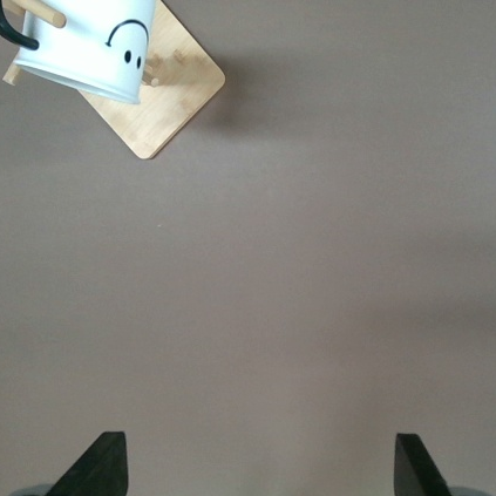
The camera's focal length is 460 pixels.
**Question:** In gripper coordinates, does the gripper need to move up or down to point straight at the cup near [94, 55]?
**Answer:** up

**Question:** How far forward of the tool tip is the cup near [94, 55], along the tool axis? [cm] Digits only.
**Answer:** 19.2

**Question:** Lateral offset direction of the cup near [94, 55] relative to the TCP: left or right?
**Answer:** left

